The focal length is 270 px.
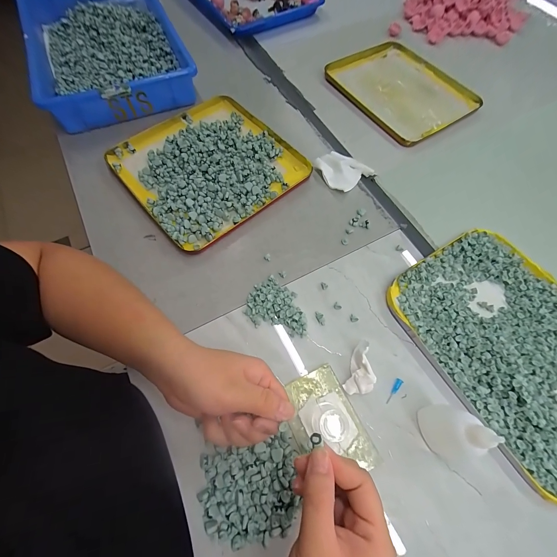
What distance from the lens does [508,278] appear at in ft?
1.14

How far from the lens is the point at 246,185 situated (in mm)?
391

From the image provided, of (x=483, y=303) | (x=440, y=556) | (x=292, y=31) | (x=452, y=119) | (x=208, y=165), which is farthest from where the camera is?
(x=292, y=31)

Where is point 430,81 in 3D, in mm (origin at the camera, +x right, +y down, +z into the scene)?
(295, -384, 517)

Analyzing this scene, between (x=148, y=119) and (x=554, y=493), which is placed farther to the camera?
(x=148, y=119)

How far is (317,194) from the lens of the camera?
0.41m

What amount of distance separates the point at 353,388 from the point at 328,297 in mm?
110

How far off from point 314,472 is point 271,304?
0.18 m

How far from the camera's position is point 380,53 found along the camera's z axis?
55.4 cm

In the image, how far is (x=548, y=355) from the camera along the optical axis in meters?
0.30

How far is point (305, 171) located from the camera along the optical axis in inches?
16.92

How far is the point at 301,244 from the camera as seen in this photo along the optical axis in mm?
372

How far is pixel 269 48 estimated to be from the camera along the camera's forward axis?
0.61 metres

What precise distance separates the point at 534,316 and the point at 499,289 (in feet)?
0.15

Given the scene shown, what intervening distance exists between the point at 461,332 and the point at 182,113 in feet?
1.82

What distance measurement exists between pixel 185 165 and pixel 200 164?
0.081ft

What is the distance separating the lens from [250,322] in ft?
1.07

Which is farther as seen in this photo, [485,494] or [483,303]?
[483,303]

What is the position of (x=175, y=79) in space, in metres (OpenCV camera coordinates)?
(-0.175, -0.338, 0.451)

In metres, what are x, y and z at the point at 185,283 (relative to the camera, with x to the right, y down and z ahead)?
(-0.121, 0.006, 0.347)

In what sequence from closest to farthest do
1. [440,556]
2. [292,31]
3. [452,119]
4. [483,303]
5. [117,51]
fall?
1. [440,556]
2. [483,303]
3. [452,119]
4. [117,51]
5. [292,31]

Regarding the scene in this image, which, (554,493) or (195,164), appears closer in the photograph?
(554,493)

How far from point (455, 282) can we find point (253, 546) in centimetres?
36.4
